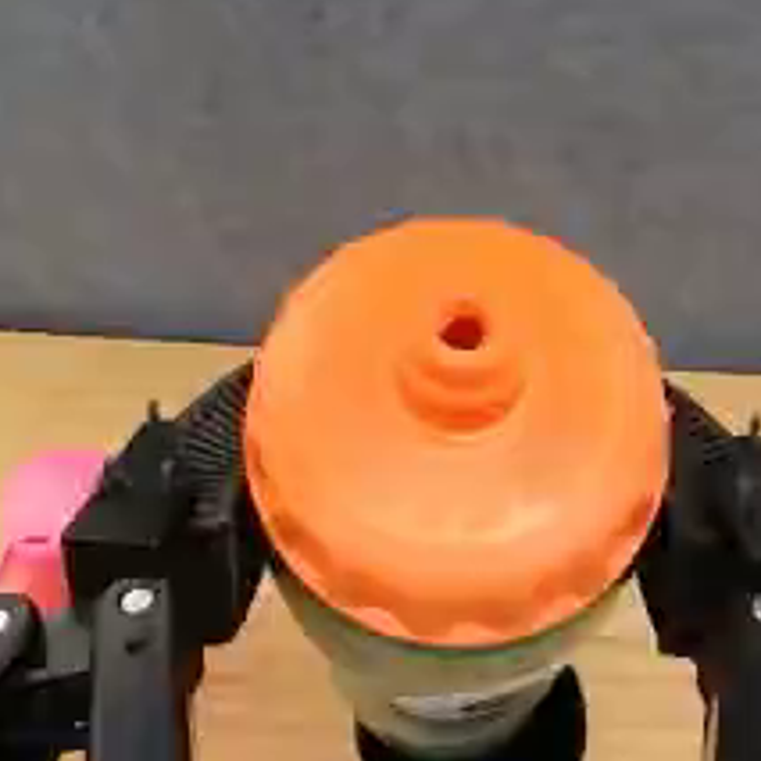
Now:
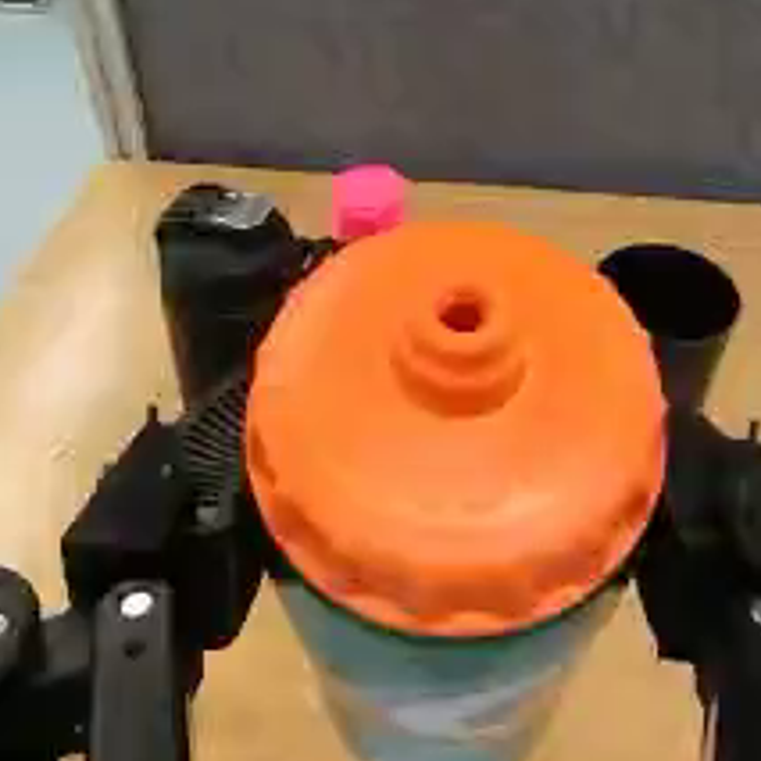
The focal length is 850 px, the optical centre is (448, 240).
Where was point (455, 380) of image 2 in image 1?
moved
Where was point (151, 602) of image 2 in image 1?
on the gripper
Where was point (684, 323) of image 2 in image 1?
hidden
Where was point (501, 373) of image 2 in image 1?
moved
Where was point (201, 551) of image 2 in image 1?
on the gripper
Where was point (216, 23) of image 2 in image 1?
out of view
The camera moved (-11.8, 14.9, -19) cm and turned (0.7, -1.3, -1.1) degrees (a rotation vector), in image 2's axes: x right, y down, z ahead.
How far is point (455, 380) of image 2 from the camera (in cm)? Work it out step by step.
Same point in image 1: it moved, so can't triangulate
Estimated depth: about 12.0 cm
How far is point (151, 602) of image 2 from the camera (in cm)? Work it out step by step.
Same point in image 1: it moves with the camera, so can't triangulate
Estimated depth: about 11.9 cm
